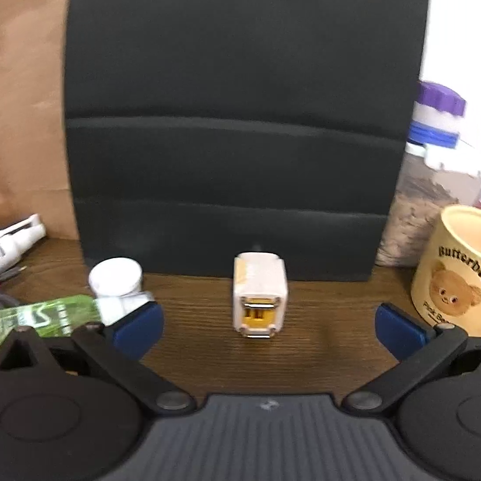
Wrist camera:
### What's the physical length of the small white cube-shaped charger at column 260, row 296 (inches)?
2.4 in.

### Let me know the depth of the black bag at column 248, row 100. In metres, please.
0.208 m.

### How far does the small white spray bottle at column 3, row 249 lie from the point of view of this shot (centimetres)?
22.2 cm.

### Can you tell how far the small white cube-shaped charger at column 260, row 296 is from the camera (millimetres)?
205 mm.

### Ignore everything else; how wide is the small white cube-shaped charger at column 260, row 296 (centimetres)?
3.6 cm.

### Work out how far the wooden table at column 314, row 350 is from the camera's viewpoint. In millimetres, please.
216 mm.

